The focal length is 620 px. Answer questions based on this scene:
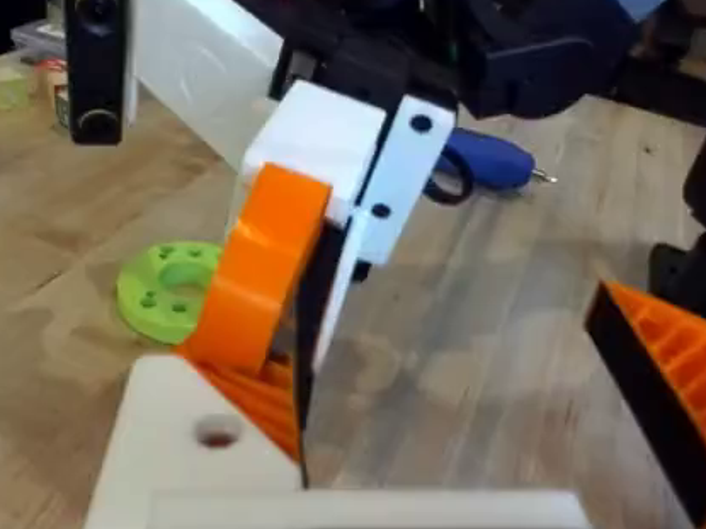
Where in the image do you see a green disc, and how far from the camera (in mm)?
[167, 291], 401 mm

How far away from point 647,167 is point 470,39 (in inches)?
20.45

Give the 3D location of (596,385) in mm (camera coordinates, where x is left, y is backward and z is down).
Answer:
(-159, -422, 80)

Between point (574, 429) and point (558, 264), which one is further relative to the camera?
point (558, 264)

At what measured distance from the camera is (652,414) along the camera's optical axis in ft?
0.48

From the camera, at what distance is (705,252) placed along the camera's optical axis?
1.490 ft

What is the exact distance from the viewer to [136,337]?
1.216 feet

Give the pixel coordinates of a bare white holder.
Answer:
(208, 446)

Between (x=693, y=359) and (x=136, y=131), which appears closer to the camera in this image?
(x=693, y=359)

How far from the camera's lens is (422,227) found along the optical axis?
54.0 cm

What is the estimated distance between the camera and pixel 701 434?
0.13 m

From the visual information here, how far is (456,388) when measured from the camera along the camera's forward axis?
393mm

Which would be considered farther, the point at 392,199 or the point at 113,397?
the point at 113,397

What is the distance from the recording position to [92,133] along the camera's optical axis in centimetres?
31.6

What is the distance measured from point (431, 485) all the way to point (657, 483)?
136mm

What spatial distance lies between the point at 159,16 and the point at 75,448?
212 mm

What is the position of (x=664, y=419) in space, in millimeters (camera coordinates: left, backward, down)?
(-68, -141, 34)

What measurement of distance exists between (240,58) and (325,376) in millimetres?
206

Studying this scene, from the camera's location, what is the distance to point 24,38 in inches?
25.34
